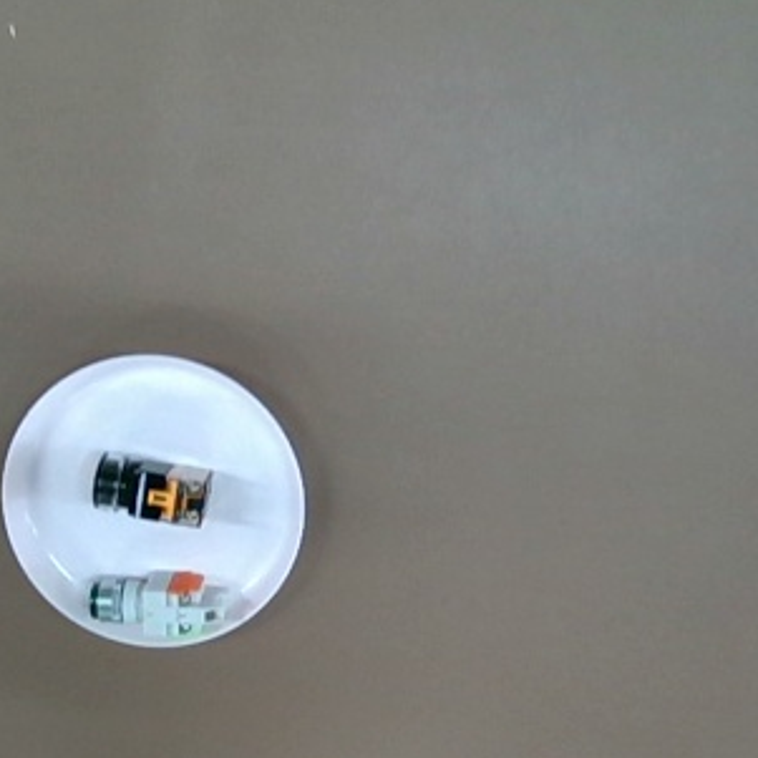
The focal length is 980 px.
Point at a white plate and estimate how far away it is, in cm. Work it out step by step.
Pixel: (152, 406)
Edge pixels: (3, 501), (303, 501)
Apparent size = 303 - 3 = 300 px
Physical size: about 18.1 cm
Distance from the camera = focal length * physical size / apparent size = 980 * 18.1 / 300 = 59.1 cm
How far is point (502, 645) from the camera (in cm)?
63.1
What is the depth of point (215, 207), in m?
0.562
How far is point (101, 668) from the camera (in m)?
0.638
